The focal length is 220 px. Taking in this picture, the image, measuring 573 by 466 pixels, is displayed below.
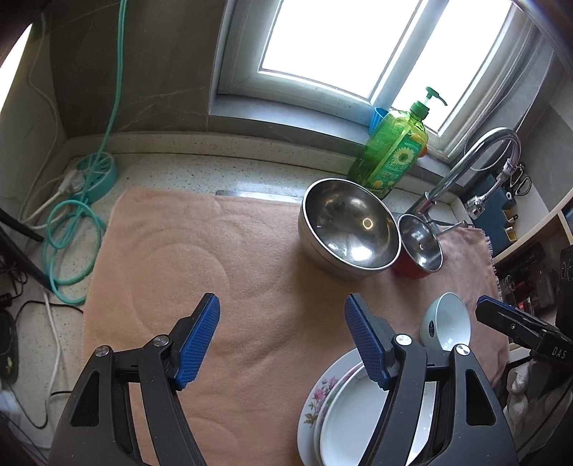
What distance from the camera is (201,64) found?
0.238 m

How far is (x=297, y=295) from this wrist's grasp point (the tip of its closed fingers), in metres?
0.119

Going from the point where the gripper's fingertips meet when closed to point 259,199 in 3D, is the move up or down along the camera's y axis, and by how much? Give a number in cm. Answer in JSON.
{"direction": "up", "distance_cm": 8.8}

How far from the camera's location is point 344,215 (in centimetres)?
28.2

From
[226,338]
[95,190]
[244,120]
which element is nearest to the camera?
[226,338]

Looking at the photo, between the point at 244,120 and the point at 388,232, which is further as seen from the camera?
the point at 244,120

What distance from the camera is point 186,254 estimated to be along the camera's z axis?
0.234 meters

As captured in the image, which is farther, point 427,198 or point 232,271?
point 427,198

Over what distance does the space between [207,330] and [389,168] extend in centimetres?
37.0

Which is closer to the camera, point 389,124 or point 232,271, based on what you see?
point 232,271

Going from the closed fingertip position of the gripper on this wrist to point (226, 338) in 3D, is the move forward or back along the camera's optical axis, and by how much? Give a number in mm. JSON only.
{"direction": "forward", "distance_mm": 69}

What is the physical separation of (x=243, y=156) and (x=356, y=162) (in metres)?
0.216

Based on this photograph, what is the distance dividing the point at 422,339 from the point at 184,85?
1.694 ft

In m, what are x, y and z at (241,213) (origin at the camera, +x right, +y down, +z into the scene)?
(-0.054, -0.032, 0.286)

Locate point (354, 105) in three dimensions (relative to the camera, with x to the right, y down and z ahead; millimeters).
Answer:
(164, -300, 420)

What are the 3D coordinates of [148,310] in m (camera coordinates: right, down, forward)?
(-0.139, 0.075, 0.188)

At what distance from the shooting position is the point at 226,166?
0.369m

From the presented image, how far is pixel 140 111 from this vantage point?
0.905ft

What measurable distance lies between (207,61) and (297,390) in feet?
1.444

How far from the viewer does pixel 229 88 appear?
0.363m

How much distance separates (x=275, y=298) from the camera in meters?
0.236

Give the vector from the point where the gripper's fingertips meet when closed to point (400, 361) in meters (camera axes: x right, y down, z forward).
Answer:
(0.043, 0.011, -0.067)

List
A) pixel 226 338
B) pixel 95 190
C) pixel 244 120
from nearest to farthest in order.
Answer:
pixel 226 338, pixel 95 190, pixel 244 120

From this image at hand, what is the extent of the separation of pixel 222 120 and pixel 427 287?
1.469 feet

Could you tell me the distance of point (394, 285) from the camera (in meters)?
0.288

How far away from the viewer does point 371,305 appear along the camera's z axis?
26.1cm

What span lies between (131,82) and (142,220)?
241 mm
